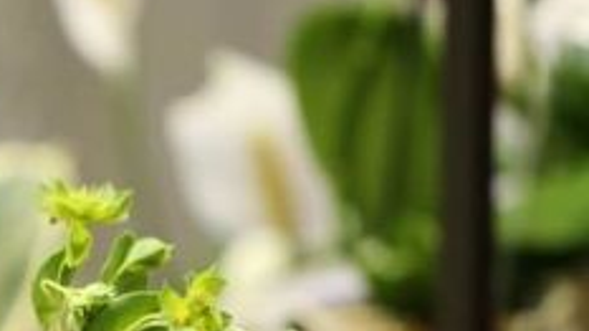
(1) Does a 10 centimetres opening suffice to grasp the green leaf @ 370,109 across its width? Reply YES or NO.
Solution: YES.
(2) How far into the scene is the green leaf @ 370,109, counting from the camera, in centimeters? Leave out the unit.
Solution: 250
